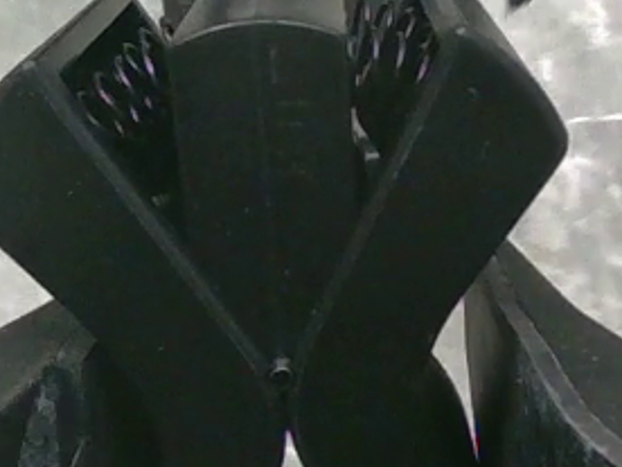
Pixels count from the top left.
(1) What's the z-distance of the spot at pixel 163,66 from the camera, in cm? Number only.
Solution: 11.0
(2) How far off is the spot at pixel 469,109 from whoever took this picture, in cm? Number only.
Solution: 10.1
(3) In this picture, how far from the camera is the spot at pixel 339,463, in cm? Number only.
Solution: 11.3
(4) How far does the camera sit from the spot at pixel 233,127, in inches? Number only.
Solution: 4.2
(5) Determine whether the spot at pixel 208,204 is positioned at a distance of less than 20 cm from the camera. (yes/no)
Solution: Yes.
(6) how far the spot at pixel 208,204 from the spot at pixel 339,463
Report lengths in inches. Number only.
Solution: 1.3
